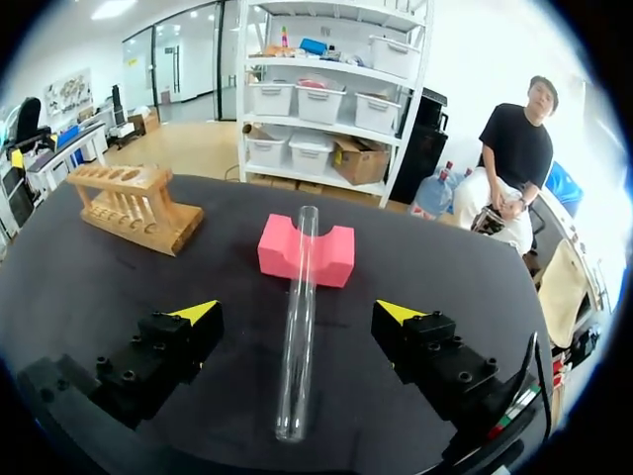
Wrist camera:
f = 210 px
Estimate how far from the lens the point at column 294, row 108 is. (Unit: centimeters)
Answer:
126.4 centimeters
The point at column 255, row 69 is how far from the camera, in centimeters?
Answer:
133.6 centimeters
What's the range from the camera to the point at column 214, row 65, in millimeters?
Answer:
2313 millimeters
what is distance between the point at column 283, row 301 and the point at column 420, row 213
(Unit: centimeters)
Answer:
150.9 centimeters
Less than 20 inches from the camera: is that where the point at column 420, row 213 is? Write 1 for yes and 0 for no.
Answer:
0
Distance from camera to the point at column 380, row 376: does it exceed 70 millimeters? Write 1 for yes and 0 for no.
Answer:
1
